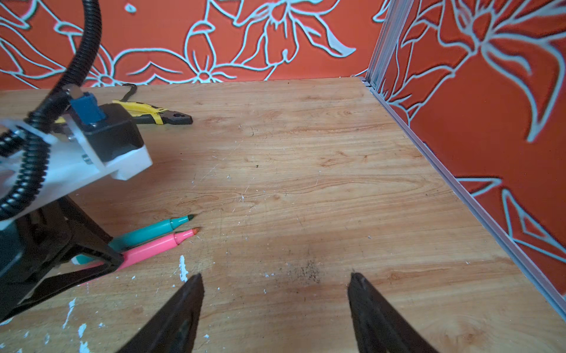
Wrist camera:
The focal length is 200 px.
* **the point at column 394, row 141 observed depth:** 36 centimeters.
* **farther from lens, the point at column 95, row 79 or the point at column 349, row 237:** The point at column 95, row 79.
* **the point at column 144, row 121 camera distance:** 37 centimeters.
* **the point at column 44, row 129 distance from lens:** 12 centimeters.
